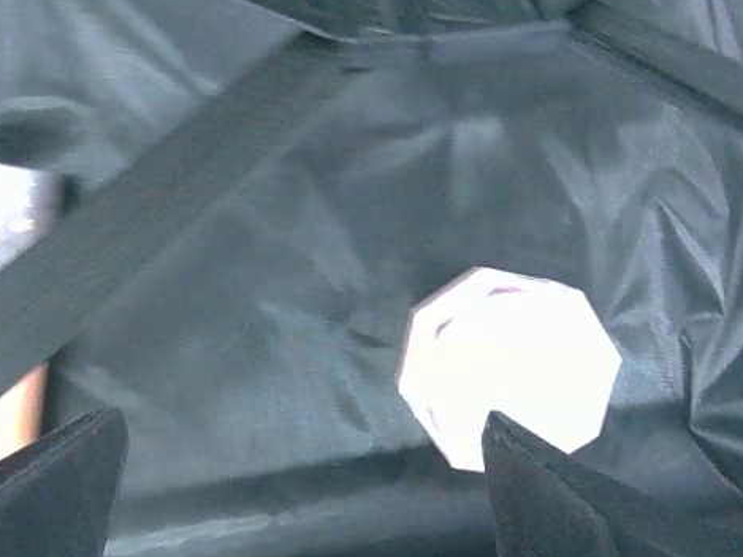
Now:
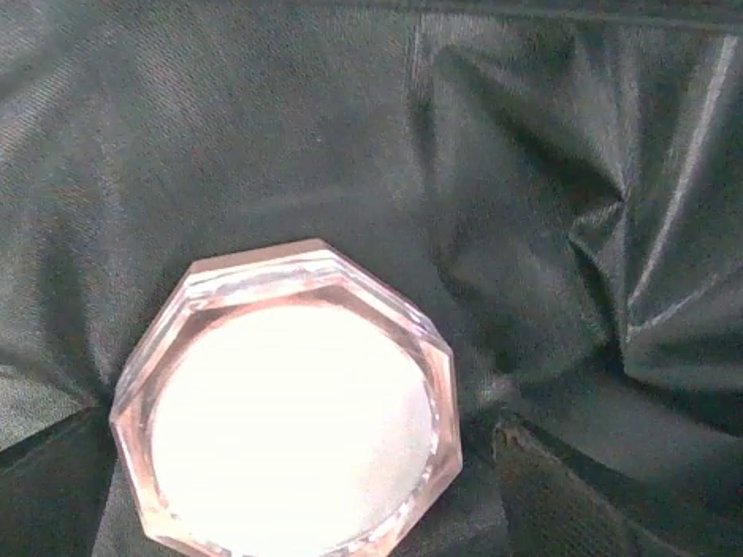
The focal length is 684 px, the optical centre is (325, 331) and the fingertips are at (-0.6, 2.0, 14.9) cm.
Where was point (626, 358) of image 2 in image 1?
[691, 417]
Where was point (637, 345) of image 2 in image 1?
[698, 412]
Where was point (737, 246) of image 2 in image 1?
out of view
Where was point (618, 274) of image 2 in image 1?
[702, 365]
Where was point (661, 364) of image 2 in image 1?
[711, 429]
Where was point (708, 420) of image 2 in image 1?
[729, 472]
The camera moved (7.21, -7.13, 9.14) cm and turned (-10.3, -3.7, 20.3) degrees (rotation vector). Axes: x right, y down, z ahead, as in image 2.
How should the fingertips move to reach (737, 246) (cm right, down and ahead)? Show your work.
Same point in image 1: out of view, so can't triangulate
Estimated depth ~ 13.1 cm
Right of the camera = (x - centre x) * depth / focal length = (737 - 325) * 13.1 / 684 = 7.9 cm
Down from the camera = (y - centre y) * depth / focal length = (246 - 331) * 13.1 / 684 = -1.6 cm
From the fingertips = (right, down, depth) - fingertips = (7.9, -1.6, 13.1) - (-0.6, 2.0, 14.9) = (8.5, -3.6, -1.8) cm
Between the fingers? no
